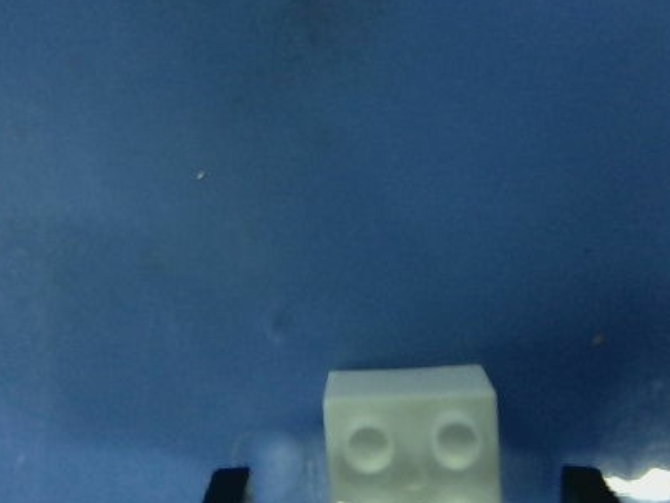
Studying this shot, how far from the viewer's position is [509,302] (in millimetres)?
164

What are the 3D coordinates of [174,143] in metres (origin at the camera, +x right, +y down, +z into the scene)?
(-0.034, -0.023, 0.165)

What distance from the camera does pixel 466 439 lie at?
5.85 inches

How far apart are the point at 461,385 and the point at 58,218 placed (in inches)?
3.66

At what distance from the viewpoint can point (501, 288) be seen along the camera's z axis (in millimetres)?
164

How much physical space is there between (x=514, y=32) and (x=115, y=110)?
8.6cm

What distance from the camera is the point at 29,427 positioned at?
0.175 meters

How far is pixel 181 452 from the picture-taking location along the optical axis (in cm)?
17.3

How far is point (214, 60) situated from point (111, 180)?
3.4cm

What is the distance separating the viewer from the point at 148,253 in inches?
6.62

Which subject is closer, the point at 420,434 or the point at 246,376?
the point at 420,434

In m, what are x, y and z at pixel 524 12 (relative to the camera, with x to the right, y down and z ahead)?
(0.039, -0.050, 0.157)

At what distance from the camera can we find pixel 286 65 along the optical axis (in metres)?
0.162

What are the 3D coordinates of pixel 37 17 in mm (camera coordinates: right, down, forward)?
(-63, -50, 164)

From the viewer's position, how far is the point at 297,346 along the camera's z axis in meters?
0.168

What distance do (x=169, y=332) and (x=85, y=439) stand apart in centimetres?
3.1

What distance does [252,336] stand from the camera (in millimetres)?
169

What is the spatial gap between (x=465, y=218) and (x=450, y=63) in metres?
0.033
